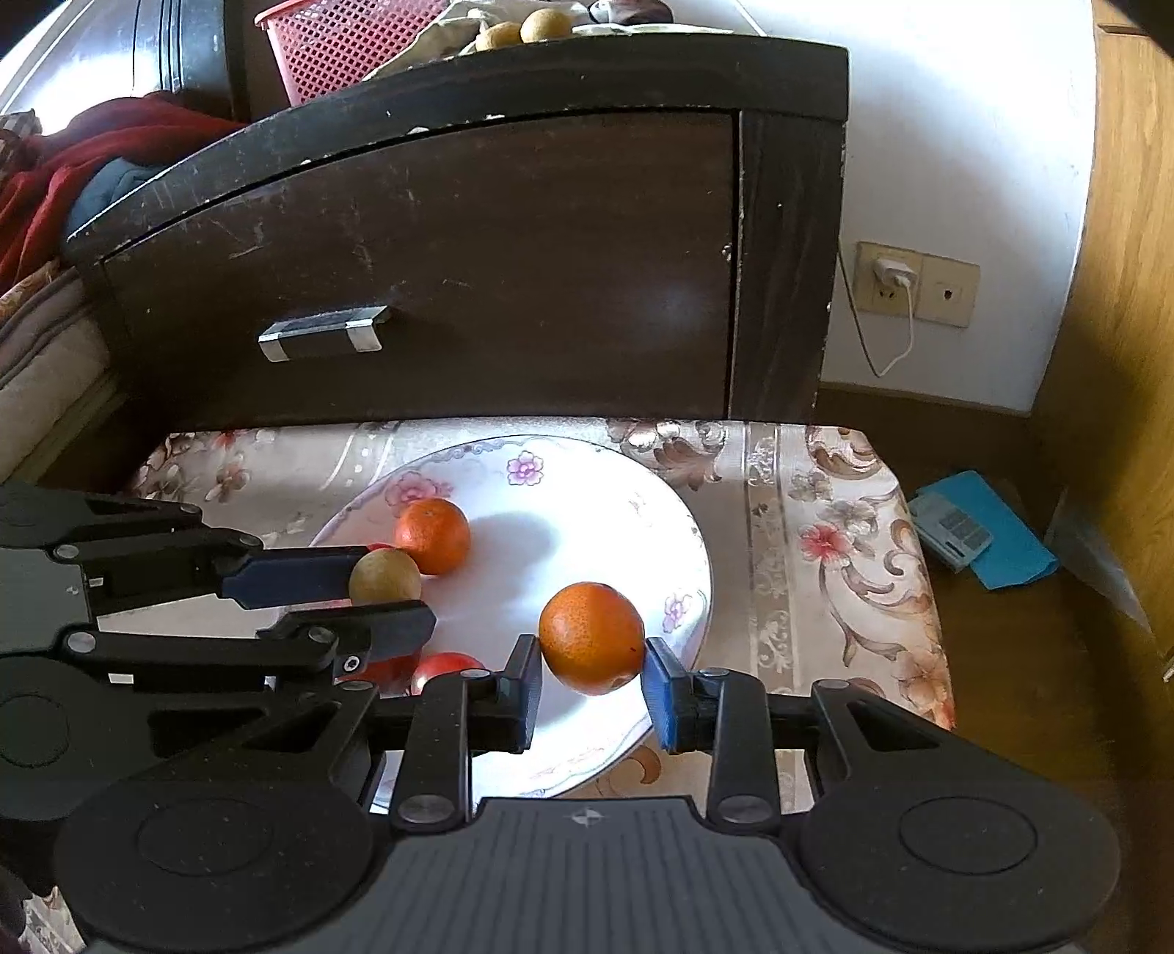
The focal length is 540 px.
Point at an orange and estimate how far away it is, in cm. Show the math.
Position in the image: (588, 630)
Opposite edges: (571, 585), (613, 689)
Size in pixels = sqrt((613 - 571)**2 + (689 - 585)**2) = 112 px
Actual size ~ 3.0 cm
Distance from the camera = focal length * actual size / size in pixels = 540 * 3.0 / 112 = 14.5 cm
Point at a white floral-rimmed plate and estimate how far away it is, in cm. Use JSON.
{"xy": [556, 511], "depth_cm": 25.7}
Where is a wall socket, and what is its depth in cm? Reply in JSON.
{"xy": [943, 289], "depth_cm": 52.7}
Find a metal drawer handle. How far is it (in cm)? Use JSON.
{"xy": [352, 329], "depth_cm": 26.3}
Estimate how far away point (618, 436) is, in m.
0.29
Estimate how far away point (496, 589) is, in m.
0.24
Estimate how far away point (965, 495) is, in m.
0.63
